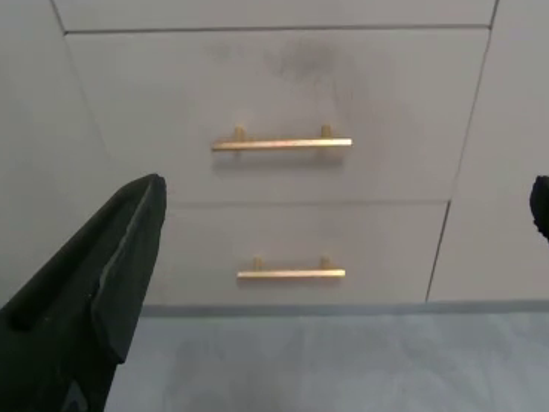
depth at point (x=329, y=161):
22.7 in
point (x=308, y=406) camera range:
27.7 in
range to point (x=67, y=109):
21.1 in
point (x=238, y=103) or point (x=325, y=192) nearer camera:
Point (x=238, y=103)
